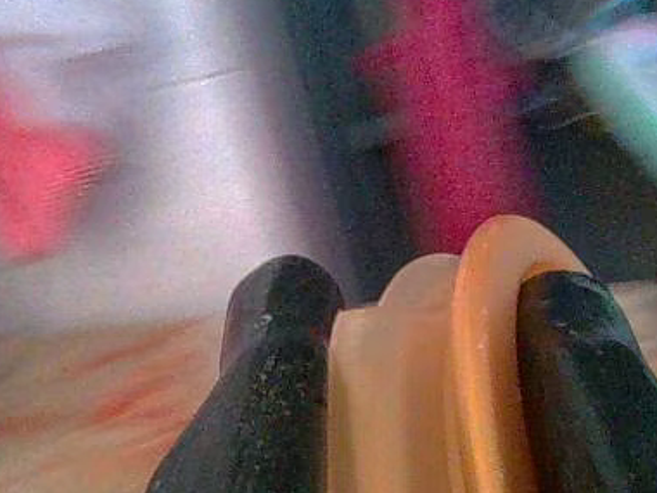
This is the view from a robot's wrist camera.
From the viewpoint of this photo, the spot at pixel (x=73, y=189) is 22 inches away.
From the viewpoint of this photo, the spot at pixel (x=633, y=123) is 20 inches away.
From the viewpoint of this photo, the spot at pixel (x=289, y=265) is 4 inches away.
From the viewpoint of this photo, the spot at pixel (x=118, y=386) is 18 inches away.
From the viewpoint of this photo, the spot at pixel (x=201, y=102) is 23 inches away.
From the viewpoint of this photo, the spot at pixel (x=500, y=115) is 22 inches away.
